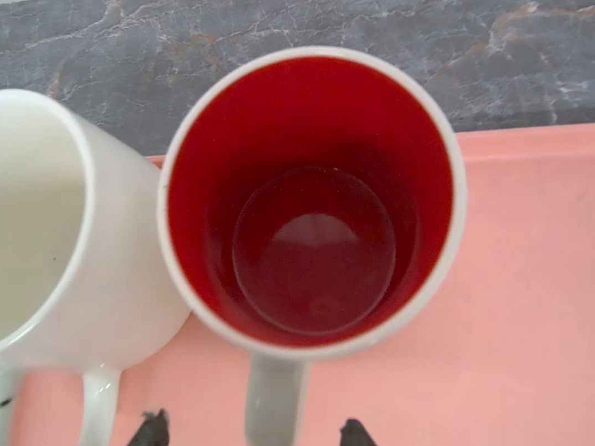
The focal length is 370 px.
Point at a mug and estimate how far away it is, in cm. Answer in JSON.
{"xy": [289, 237], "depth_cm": 17.8}
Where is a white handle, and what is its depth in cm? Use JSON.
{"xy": [274, 388], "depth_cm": 10.6}
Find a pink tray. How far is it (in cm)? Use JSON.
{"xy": [567, 404], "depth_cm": 14.5}
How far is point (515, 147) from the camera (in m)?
0.169
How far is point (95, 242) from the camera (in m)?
0.105
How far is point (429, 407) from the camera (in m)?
0.154
